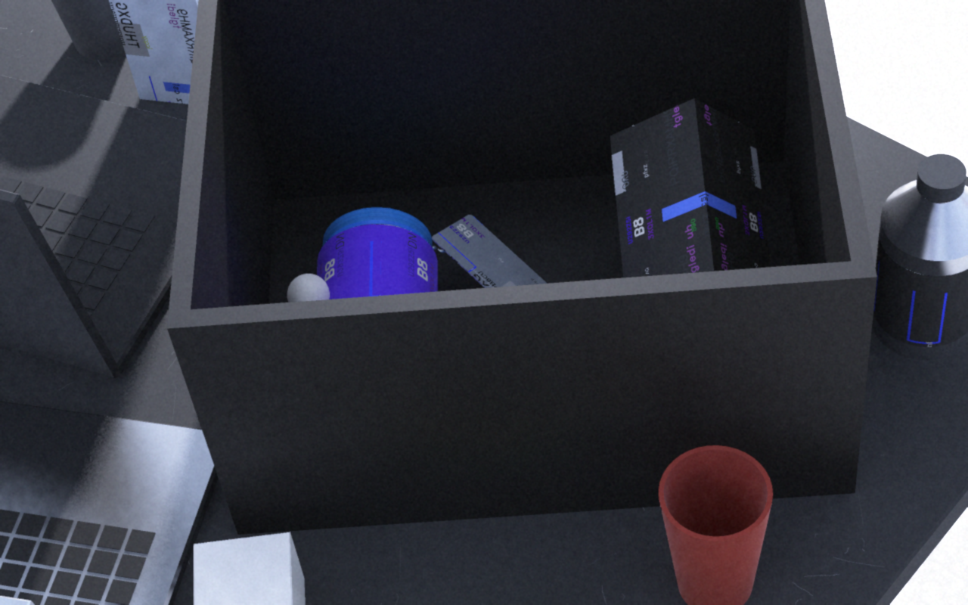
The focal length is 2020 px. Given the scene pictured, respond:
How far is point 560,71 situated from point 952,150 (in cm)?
104.9

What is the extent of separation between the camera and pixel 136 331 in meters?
1.414

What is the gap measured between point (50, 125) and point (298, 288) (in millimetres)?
337

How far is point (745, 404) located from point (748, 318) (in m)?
0.085

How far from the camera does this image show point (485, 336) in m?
1.157

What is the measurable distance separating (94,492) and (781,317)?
479 millimetres

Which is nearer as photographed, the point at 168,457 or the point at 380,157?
the point at 168,457

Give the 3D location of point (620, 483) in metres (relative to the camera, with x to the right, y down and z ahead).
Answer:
(0.087, 0.115, 1.279)

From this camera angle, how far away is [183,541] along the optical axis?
130.2 centimetres

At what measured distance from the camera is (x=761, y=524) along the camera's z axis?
1.170 m

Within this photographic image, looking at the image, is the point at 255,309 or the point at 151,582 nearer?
the point at 255,309

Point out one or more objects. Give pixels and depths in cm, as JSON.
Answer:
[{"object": "bottle", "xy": [924, 263], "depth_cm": 127.7}, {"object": "cup", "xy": [715, 507], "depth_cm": 124.0}]

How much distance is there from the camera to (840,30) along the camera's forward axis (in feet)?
8.072

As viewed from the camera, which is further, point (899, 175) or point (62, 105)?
point (62, 105)

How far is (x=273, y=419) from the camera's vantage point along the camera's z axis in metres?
1.216

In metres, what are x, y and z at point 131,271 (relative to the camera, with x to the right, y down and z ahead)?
(-0.253, -0.023, 1.450)

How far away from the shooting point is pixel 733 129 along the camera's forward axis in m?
1.340

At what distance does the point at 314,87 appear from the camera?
140.2cm
